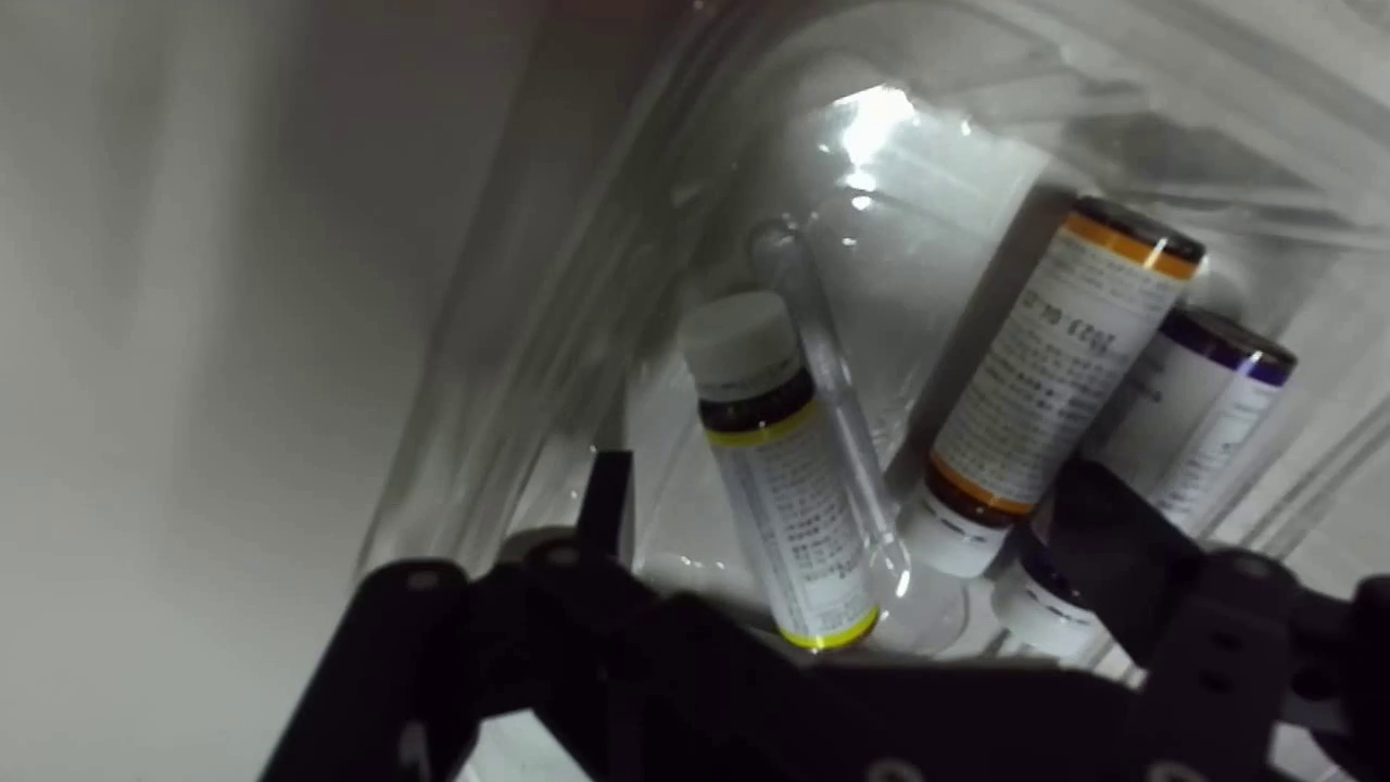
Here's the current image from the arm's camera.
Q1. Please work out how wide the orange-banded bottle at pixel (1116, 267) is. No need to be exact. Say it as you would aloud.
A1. Twenty-four millimetres

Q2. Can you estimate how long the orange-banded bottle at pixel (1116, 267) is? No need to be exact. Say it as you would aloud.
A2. Eighty-three millimetres

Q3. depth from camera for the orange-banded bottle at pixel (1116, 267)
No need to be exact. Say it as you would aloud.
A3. One hundred forty-six millimetres

